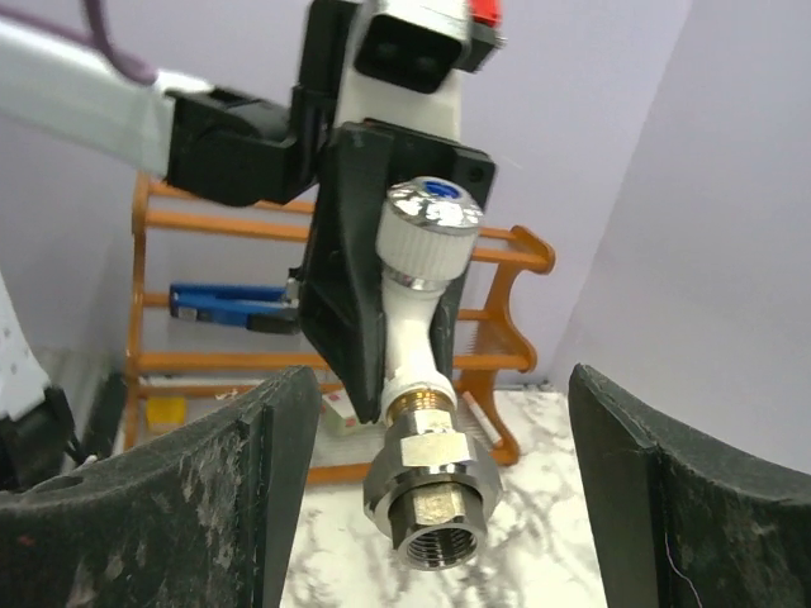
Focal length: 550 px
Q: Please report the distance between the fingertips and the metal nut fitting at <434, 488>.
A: Roughly 34 millimetres
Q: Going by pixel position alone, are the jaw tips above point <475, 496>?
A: Yes
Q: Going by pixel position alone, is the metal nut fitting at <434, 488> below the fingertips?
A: Yes
